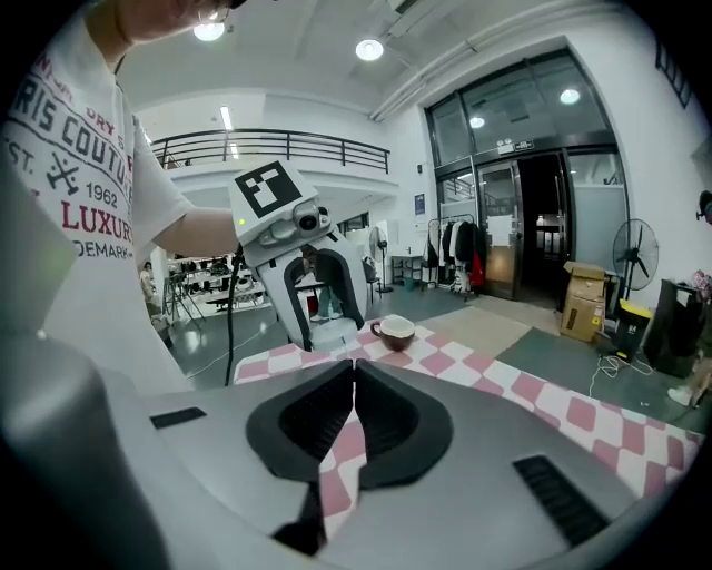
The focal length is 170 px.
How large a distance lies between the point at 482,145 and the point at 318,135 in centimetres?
349.7

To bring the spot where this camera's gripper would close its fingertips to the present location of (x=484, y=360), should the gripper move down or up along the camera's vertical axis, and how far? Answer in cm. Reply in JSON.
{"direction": "down", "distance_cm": 15.7}

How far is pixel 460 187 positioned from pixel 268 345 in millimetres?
4420

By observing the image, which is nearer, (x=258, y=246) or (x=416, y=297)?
(x=258, y=246)

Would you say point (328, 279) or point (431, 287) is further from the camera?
point (431, 287)

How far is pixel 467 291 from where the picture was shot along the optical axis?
9.147 feet

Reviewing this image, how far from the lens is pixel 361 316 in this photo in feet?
0.553

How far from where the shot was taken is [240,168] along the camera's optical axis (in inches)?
105.35

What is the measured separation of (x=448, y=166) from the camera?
300.3 centimetres

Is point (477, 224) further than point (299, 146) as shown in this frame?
No

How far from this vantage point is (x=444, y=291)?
3.410 meters

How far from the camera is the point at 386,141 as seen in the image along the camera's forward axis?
4029 mm

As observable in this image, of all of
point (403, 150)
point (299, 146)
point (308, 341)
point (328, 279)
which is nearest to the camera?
point (308, 341)

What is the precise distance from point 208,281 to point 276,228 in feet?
13.336

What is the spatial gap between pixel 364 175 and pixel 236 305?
4.088 m

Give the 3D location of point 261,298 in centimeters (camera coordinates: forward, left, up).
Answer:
(333.8, 203.0, -43.0)

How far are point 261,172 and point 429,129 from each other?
4986mm

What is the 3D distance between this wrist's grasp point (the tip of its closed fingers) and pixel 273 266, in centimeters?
12.4

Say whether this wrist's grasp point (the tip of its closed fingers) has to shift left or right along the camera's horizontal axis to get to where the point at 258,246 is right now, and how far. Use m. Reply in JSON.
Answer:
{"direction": "left", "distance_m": 0.097}

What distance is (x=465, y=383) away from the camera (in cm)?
29.4

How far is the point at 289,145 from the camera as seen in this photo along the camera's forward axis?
297.5cm

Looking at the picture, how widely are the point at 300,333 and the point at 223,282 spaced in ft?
13.128

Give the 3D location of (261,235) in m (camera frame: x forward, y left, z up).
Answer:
(0.160, 0.099, 0.045)

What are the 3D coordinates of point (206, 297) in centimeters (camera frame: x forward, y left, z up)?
(274.1, 303.8, -38.3)

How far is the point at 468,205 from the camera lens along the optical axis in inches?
113.55

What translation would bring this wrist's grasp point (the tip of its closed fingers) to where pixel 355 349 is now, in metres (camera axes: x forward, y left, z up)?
(0.367, -0.004, -0.153)

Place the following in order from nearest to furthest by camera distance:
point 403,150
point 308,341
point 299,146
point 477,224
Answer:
point 308,341 → point 477,224 → point 299,146 → point 403,150
